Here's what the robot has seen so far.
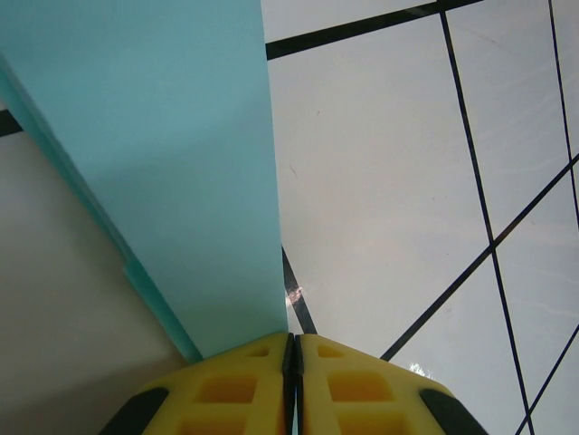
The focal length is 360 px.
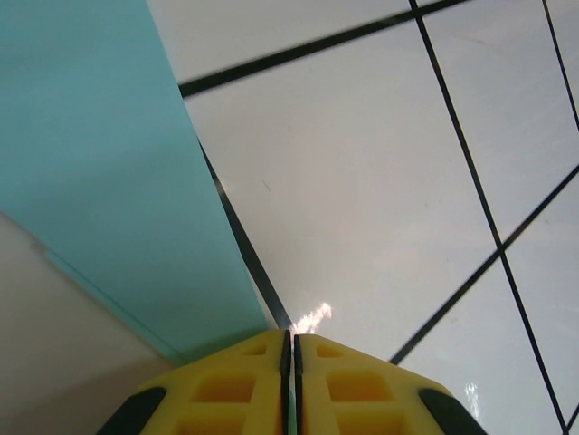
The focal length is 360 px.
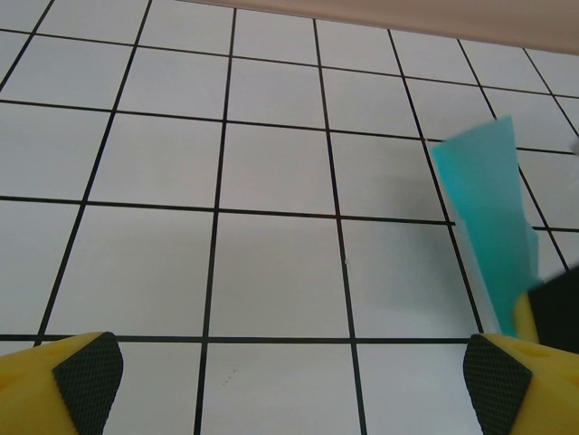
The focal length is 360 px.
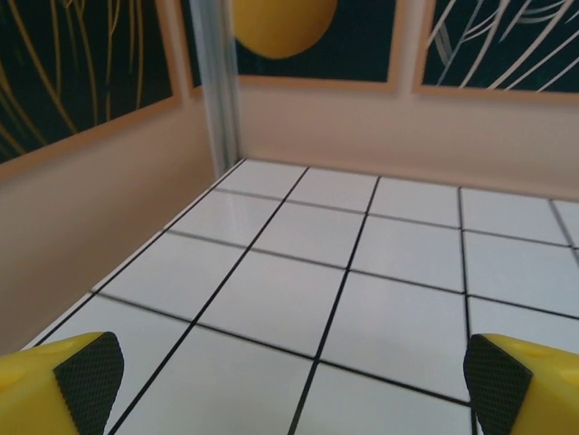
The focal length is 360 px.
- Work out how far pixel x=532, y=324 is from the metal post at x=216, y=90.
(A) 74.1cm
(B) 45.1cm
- B
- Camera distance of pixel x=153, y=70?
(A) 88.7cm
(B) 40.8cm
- B
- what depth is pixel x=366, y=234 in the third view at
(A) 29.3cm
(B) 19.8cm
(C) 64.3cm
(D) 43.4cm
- A
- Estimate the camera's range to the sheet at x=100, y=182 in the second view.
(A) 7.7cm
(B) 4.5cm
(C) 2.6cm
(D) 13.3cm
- A
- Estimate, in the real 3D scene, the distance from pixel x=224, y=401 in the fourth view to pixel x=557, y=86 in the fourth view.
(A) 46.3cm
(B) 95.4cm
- A
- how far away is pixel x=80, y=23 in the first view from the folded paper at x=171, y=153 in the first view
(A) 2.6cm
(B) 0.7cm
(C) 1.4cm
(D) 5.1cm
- A
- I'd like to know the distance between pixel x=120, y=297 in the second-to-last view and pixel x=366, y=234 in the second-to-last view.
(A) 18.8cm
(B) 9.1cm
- A
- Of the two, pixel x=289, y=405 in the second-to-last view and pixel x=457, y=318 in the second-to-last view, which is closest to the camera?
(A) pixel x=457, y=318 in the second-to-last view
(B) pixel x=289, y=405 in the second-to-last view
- B
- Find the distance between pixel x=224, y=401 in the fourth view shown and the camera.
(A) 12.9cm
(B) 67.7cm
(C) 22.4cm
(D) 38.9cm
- C
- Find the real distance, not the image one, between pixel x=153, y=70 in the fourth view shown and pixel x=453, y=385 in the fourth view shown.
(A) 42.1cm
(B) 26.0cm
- A
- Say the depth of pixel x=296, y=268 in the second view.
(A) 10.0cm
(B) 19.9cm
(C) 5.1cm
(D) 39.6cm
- A
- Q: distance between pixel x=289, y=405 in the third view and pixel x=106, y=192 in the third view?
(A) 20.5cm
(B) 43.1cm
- A
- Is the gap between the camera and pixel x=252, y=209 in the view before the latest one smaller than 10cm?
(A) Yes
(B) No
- B
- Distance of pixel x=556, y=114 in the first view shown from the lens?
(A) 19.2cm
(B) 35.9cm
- A
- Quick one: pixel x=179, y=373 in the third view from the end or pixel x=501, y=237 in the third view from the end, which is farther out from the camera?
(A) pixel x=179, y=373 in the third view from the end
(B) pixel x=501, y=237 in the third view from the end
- B
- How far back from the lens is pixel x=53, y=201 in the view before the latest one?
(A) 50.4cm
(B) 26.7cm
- B
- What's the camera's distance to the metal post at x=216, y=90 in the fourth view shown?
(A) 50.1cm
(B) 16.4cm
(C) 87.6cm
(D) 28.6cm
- A
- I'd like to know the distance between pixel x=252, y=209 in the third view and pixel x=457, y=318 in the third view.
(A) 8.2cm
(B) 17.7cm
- B
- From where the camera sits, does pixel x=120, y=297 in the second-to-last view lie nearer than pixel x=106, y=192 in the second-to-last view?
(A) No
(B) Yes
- B
